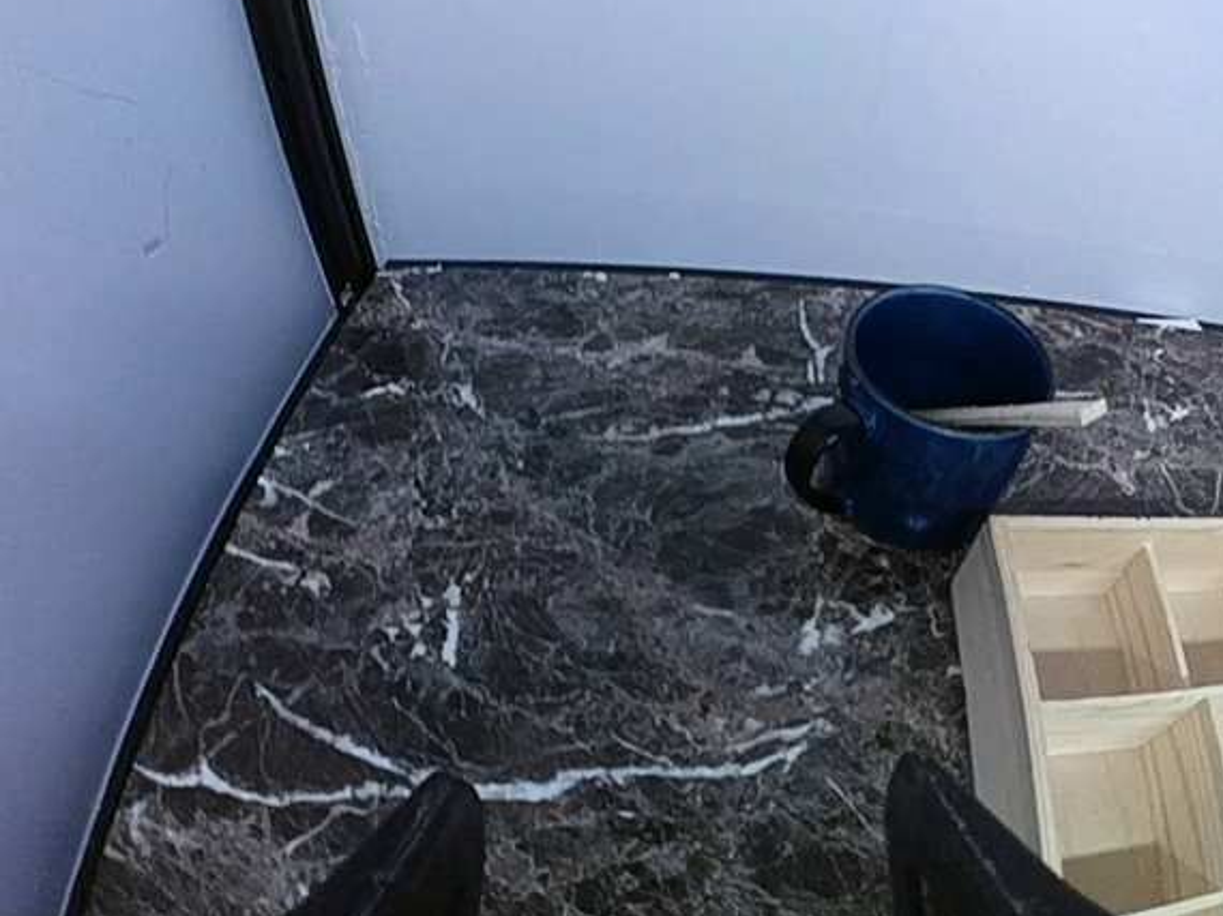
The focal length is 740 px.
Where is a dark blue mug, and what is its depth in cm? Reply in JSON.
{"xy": [917, 485], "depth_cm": 27.7}
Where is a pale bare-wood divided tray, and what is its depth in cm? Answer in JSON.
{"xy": [1170, 749], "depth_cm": 21.9}
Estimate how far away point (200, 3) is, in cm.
30.7
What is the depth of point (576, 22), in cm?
36.7
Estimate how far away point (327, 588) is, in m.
0.30
